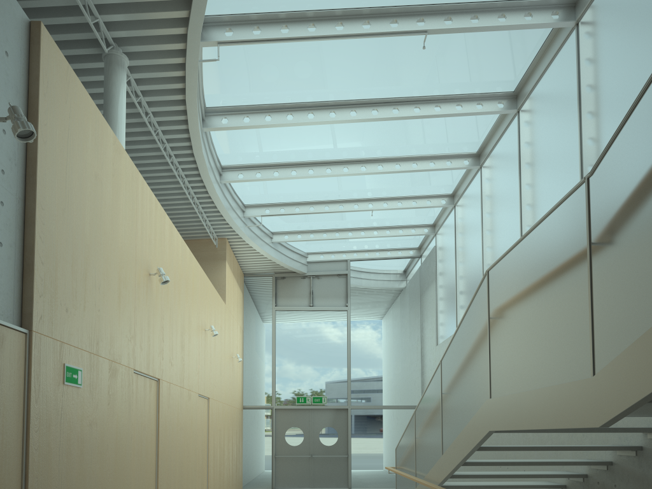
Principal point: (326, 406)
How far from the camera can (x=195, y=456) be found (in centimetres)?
830

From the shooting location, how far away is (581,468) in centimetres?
585

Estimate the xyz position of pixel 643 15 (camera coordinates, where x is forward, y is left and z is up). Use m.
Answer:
(4.80, -2.82, 3.47)

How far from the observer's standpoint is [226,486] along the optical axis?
37.5ft

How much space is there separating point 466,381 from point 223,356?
703cm

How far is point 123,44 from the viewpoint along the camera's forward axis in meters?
5.45

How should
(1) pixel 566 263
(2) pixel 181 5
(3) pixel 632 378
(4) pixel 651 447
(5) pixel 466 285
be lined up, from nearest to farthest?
(3) pixel 632 378, (1) pixel 566 263, (4) pixel 651 447, (2) pixel 181 5, (5) pixel 466 285

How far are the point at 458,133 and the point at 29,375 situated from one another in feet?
25.5

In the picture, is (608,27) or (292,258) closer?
(608,27)

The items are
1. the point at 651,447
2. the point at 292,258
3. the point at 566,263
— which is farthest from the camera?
the point at 292,258

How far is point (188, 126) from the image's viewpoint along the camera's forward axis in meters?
6.91

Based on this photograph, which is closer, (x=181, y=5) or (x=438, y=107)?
(x=181, y=5)

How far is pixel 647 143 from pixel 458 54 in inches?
220

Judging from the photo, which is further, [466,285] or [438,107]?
[466,285]

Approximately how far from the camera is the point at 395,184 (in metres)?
10.4

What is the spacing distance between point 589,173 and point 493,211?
258 inches

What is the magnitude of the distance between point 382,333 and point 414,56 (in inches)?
317

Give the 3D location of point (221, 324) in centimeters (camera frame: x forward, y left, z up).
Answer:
(1078, 208, 163)

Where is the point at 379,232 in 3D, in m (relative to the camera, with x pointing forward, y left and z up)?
(12.77, -1.27, 4.10)

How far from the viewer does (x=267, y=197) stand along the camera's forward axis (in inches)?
417

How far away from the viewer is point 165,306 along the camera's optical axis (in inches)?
261

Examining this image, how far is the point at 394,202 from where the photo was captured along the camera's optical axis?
1107 centimetres

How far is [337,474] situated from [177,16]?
10731mm
